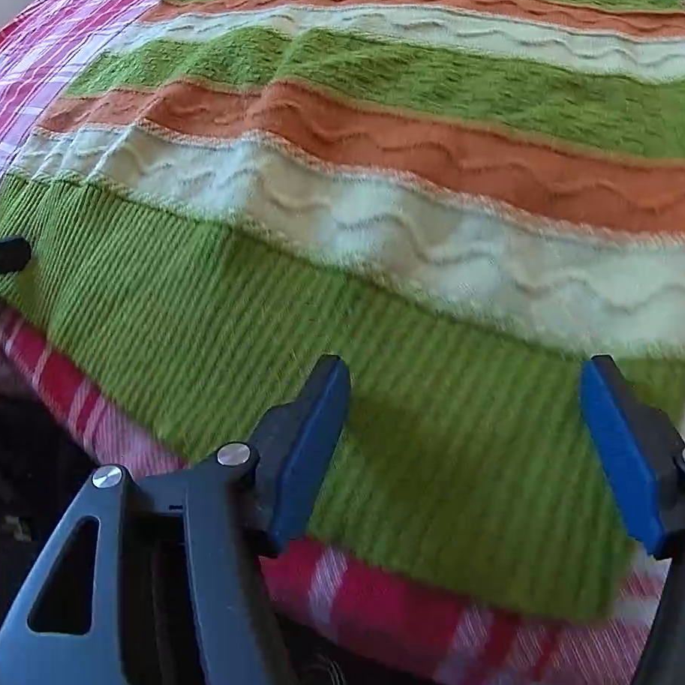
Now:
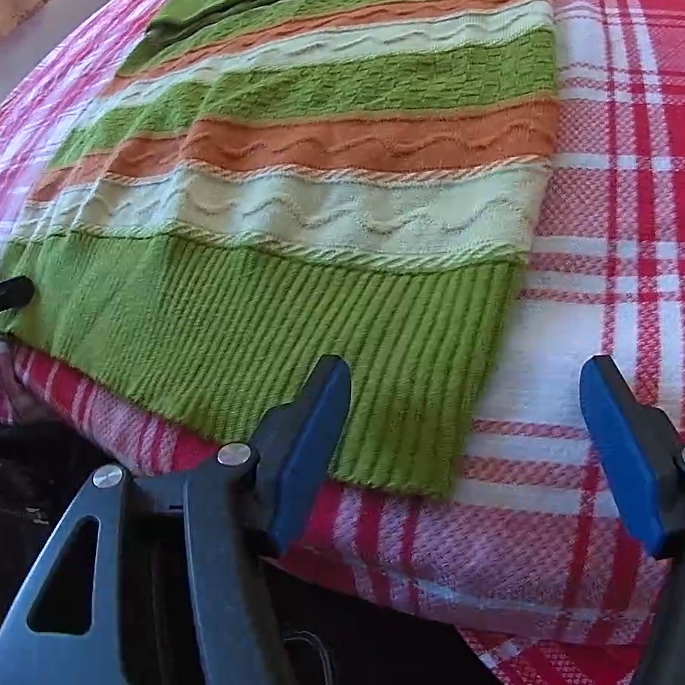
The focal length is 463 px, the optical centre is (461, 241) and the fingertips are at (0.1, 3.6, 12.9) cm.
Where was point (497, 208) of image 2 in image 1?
[676, 298]
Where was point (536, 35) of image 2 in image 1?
out of view
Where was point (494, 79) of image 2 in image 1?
[655, 127]
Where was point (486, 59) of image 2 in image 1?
[641, 98]
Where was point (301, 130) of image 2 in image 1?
[420, 129]
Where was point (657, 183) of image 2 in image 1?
out of view
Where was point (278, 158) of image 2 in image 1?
[390, 159]
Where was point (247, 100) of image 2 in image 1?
[346, 72]
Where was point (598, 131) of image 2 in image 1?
out of view
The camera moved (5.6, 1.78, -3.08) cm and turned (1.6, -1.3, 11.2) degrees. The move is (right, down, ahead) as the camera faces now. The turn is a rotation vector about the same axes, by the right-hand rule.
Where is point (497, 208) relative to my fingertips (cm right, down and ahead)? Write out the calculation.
In image 1: (676, 298)
Lens distortion: large, but it has little effect on this depth
Without the rotation = (676, 298) rotated by (-1.6, 1.3, -11.2) degrees = (698, 267)
Parallax in x = 698 - 497 = 201 px
Pixels from centre = 698 - 461 = 237 px
Depth = (focal length * move right - pixels from centre * move ahead) / parallax = (463 * 5.6 - 237 * (-3.08)) / 201 = (2592.8 - (-729.96)) / 201 = 3322.76 / 201 = 16.5 cm
Right of the camera = (x - centre x) * depth / focal length = (497 - 461) * 16.5 / 463 = 1.3 cm
Down from the camera = (y - centre y) * depth / focal length = (208 - 241) * 16.5 / 463 = -1.2 cm
From the fingertips = (right, down, depth) - fingertips = (1.3, -1.2, 16.5) - (0.1, 3.6, 12.9) = (1.2, -4.8, 3.6) cm
Between the fingers? no
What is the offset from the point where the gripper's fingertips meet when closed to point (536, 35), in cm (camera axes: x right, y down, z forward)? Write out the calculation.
In image 1: out of view, so can't triangulate
Estimated depth: about 21.1 cm
Right of the camera: about 3.7 cm
Down from the camera: about -10.2 cm
From the fingertips = (right, down, depth) - fingertips = (3.7, -10.2, 21.1) - (0.1, 3.6, 12.9) = (3.6, -13.8, 8.2) cm
Between the fingers? no
